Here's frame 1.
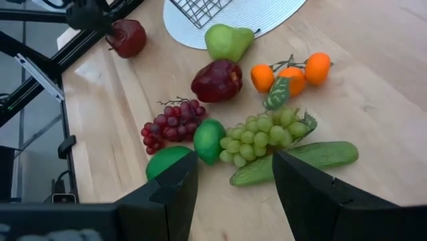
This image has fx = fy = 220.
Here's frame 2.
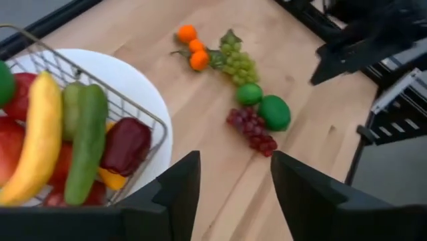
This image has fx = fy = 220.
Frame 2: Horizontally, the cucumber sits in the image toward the left.
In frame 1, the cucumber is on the right.
